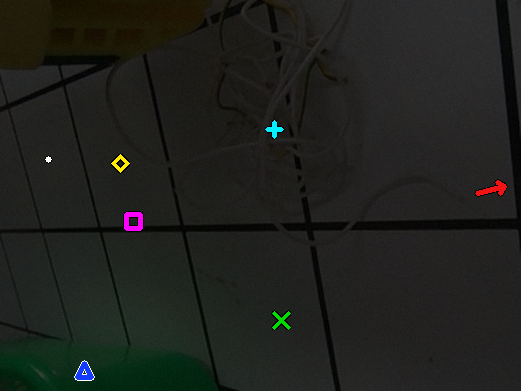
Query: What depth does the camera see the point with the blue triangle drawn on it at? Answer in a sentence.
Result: Its depth is about 29.6 centimeters.
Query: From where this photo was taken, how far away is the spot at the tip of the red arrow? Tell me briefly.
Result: 18.0 centimeters or so.
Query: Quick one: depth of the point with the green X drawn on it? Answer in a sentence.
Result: I'd say 27.9 centimeters.
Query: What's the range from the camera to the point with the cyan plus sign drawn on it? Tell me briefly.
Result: Maybe 25.6 centimeters.
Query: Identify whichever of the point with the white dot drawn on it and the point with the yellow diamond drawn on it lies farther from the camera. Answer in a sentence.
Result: It would be the point with the white dot drawn on it.
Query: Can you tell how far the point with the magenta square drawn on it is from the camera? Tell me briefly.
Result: 36.4 centimeters from the camera.
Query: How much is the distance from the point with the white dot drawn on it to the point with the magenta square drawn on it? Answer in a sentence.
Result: That's roughly 11.3 centimeters.
